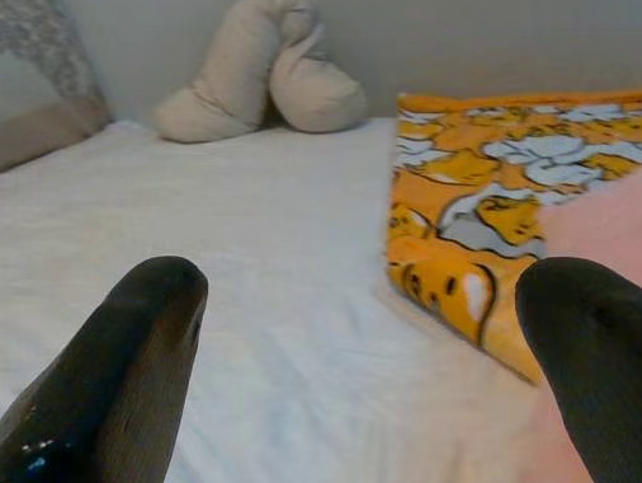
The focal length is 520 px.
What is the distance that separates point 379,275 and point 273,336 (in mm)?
137

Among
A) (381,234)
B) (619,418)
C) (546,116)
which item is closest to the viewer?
(619,418)

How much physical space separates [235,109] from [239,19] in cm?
18.1

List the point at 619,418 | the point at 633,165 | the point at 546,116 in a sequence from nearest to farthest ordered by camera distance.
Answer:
the point at 619,418, the point at 633,165, the point at 546,116

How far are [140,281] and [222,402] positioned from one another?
0.303 m

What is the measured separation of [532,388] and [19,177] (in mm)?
959

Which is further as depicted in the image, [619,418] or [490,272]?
[490,272]

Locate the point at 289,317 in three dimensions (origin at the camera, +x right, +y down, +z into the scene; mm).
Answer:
(-28, 68, 462)

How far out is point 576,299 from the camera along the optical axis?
84 millimetres

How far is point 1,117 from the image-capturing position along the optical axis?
39.68 inches

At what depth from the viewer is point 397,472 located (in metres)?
0.298

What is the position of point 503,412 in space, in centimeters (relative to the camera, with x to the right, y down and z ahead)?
(11.8, 11.1, 33.2)

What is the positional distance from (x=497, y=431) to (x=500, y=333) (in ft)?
0.259

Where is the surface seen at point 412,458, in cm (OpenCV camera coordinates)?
(5.5, 12.9, 30.6)

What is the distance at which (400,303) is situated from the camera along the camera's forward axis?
0.468 meters

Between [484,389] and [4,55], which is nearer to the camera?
[484,389]

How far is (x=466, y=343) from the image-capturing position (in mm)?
402

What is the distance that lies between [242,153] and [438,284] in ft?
2.055

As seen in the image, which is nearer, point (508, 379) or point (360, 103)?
point (508, 379)

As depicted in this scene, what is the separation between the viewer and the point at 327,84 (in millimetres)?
1041

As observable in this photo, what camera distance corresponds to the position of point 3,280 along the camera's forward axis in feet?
1.892

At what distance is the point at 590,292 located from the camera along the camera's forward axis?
8.3 cm

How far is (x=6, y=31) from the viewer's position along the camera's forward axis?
1.055 m
